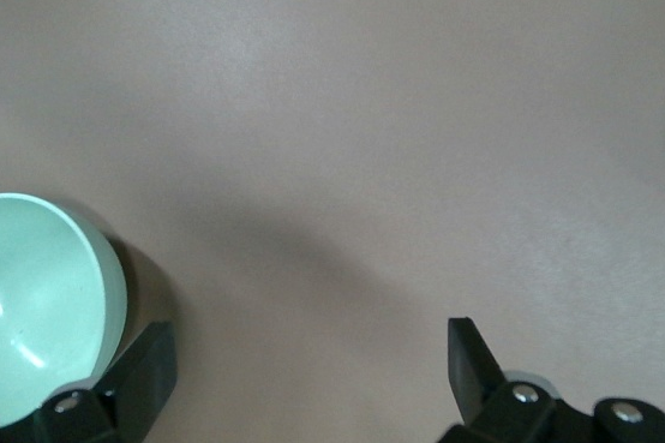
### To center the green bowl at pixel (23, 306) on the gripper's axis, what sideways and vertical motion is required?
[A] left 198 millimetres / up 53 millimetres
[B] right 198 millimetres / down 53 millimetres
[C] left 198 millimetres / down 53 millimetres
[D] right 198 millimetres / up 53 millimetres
C

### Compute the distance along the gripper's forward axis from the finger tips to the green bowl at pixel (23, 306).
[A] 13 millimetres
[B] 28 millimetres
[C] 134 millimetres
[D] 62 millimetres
C

